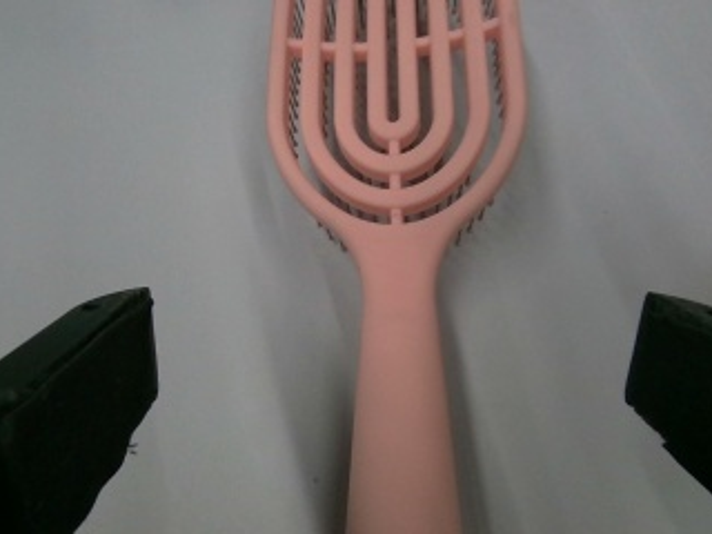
What depth does the camera see the spot at pixel [377, 341] at (m)?
~0.126 m
What is the direct line distance between the spot at pixel [248, 332] and the spot at pixel [377, 341] (m)?
~0.048 m
between the spot at pixel [334, 443] and the spot at pixel [610, 167] which is further from camera
the spot at pixel [610, 167]
Estimate how far the spot at pixel [421, 54] lies from the spot at pixel [610, 167] in the physical scene. Measure in m.
~0.079 m
Is the spot at pixel [483, 256] less than 0.091 m out from the lens?
no
Say the depth of the spot at pixel [248, 332]. Measure in m.
~0.153 m
